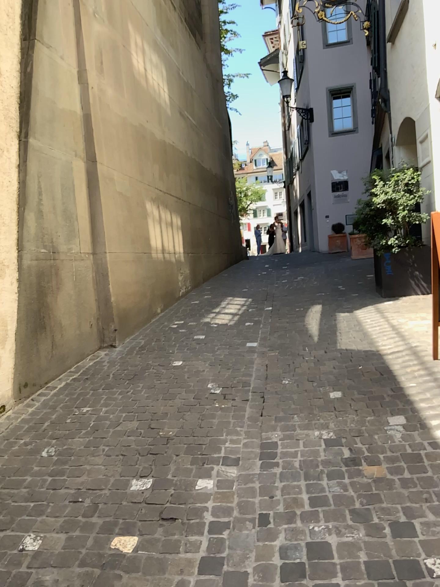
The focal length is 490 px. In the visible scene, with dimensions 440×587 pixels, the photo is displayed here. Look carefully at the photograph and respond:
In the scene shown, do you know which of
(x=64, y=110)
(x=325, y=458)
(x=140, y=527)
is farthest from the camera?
(x=64, y=110)

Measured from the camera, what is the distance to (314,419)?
10.00ft

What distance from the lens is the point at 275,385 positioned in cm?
369

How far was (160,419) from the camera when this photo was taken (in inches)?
127

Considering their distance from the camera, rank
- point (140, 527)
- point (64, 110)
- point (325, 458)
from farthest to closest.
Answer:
point (64, 110) → point (325, 458) → point (140, 527)

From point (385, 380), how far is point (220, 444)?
135 cm

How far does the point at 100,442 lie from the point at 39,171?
230 centimetres

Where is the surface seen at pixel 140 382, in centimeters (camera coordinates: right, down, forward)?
(-64, 72, 391)

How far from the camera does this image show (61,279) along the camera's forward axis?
4316 millimetres

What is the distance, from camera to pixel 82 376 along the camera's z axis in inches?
164

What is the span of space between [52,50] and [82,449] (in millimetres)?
3477

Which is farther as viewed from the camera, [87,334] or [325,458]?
[87,334]

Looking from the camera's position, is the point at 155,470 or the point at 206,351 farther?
the point at 206,351

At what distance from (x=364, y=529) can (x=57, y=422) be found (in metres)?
2.10

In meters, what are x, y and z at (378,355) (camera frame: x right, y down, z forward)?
(1.28, 0.52, 4.02)

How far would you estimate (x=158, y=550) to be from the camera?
2031mm

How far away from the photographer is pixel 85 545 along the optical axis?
2.09 m

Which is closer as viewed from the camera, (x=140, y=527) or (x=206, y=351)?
(x=140, y=527)

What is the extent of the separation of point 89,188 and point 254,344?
2.24m

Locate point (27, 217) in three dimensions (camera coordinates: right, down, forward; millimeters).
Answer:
(-1505, -575, 3832)

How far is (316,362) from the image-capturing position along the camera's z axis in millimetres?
4098

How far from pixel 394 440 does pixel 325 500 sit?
64 centimetres

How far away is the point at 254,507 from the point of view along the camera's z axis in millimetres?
2258
